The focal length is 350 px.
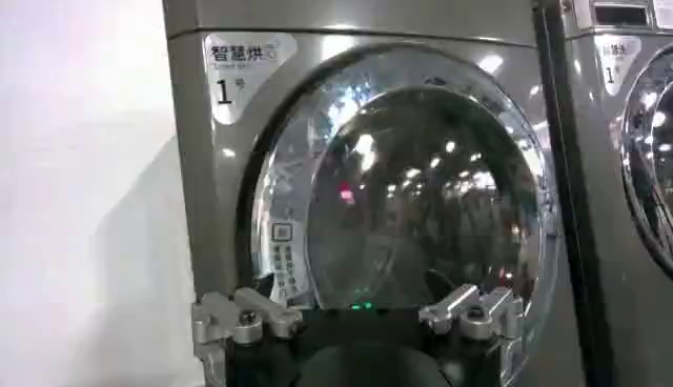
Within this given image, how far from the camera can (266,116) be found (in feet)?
1.074

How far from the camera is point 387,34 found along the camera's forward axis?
0.379 meters

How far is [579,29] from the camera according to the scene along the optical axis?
44.8cm

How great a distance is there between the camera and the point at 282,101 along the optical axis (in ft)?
1.095

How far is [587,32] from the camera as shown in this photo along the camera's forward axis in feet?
1.465

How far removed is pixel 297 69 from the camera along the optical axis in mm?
341
